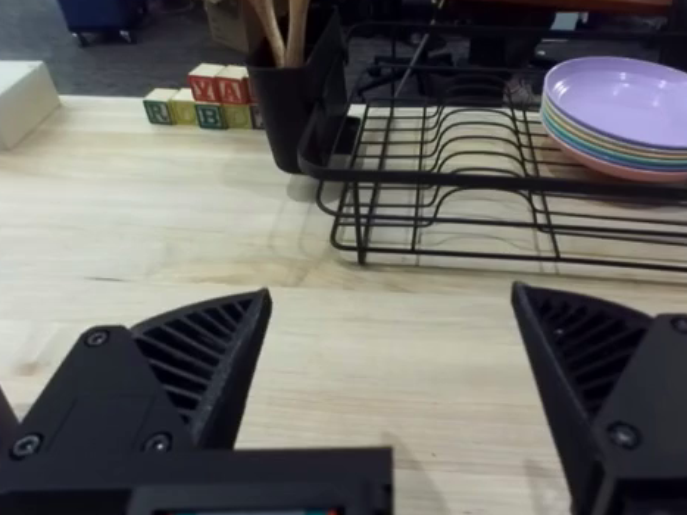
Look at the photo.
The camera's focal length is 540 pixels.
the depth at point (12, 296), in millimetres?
420 millimetres.
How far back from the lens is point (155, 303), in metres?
0.407 metres.
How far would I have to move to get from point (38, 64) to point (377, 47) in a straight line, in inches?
104.4 inches.
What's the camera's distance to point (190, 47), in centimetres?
321.1 centimetres.
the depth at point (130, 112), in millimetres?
649 millimetres.
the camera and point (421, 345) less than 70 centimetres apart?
Yep.
